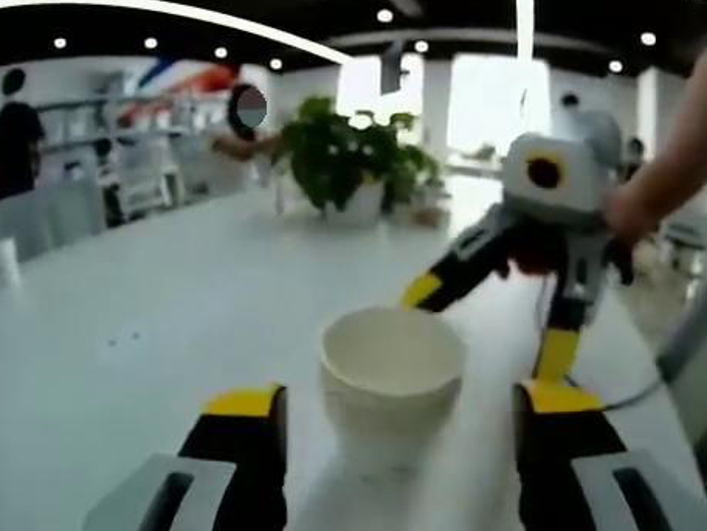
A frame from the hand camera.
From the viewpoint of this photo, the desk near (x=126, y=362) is 290 mm away.
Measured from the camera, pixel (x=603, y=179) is 170 mm away.
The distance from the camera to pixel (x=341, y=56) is 5087 mm.
